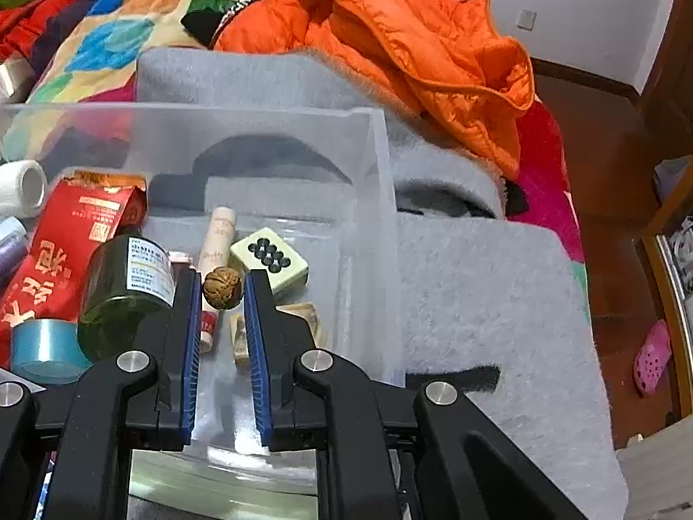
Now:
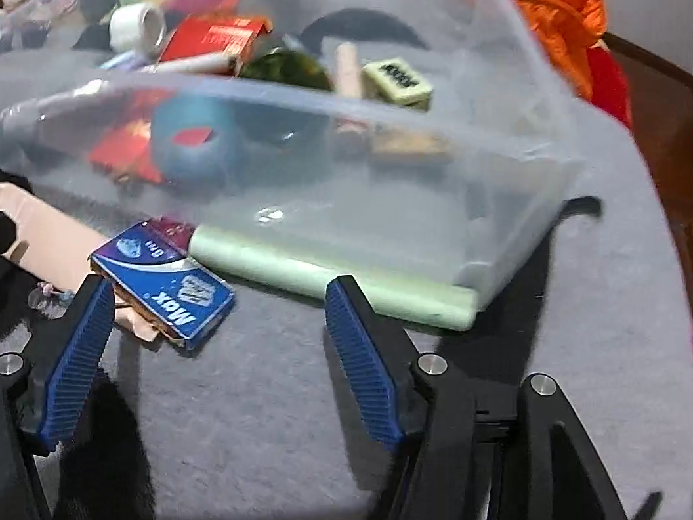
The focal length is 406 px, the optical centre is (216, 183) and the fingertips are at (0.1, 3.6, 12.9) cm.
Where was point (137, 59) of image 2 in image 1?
[14, 231]
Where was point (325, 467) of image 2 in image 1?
out of view
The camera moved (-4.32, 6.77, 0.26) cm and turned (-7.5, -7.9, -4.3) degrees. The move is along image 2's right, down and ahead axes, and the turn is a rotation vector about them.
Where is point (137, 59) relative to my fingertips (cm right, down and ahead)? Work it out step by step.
Match in image 1: (14, 231)
Lens distortion: too large to triangulate
Depth by eye ≈ 24.7 cm
Right of the camera ≈ -5.0 cm
Down from the camera ≈ -7.9 cm
From the fingertips = (right, down, depth) − fingertips = (-5.0, -7.9, 24.7) − (0.1, 3.6, 12.9) = (-5.1, -11.5, 11.8) cm
Between the fingers? no
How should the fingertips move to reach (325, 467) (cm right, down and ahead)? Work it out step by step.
Match in image 1: out of view, so can't triangulate
Depth by eye ≈ 9.9 cm
Right of the camera ≈ 3.3 cm
Down from the camera ≈ 8.7 cm
From the fingertips = (right, down, depth) − fingertips = (3.3, 8.7, 9.9) − (0.1, 3.6, 12.9) = (3.2, 5.1, -3.0) cm
Between the fingers? no
